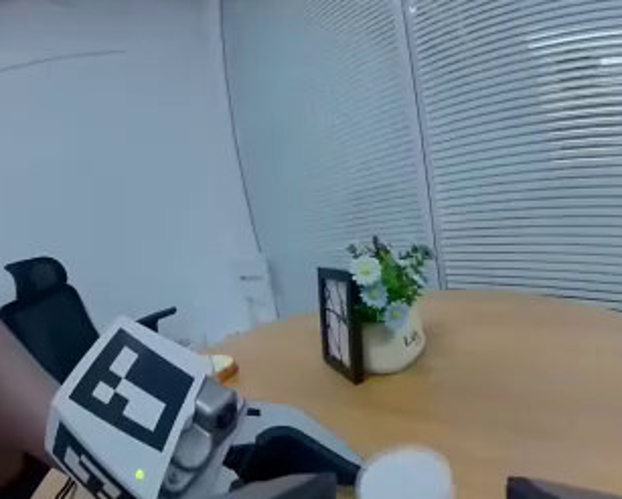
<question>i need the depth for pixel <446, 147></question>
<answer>about 81.2 centimetres</answer>
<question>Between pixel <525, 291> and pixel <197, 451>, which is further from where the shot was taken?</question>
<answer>pixel <525, 291></answer>
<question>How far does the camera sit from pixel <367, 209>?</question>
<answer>about 108.8 centimetres</answer>
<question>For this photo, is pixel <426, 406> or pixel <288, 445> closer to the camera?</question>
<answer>pixel <288, 445></answer>
